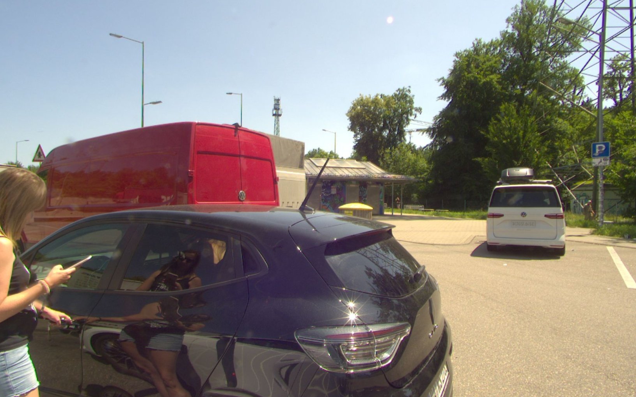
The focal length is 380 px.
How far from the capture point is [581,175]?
43813 mm

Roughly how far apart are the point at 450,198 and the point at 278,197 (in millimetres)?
52331

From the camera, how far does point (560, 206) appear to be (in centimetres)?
980

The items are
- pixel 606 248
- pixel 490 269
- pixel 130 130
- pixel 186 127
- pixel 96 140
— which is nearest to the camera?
pixel 186 127

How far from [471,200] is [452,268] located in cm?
4589

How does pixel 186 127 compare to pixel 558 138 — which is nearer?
pixel 186 127

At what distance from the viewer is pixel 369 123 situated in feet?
204

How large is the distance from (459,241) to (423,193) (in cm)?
4299

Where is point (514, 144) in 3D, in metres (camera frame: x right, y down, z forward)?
(16.07, -4.27, 31.92)

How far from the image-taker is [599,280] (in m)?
7.20

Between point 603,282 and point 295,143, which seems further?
point 295,143

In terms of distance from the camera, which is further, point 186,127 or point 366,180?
point 366,180

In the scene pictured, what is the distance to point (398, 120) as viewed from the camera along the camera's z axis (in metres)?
63.4

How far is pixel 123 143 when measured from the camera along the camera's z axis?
18.9 ft

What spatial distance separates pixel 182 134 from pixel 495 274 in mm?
6516

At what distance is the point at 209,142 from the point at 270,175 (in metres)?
1.25

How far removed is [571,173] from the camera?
2010 inches

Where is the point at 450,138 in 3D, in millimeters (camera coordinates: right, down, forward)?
(17004, -7498, 50061)

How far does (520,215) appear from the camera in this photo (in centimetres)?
1016

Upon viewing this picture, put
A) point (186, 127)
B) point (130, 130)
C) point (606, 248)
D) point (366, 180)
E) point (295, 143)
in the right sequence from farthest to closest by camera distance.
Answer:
point (366, 180) > point (606, 248) > point (295, 143) > point (130, 130) > point (186, 127)

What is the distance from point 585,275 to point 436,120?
171ft

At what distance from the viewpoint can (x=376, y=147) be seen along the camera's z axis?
213ft

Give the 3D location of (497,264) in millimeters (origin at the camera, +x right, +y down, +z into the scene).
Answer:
(4097, 1460, 8916)
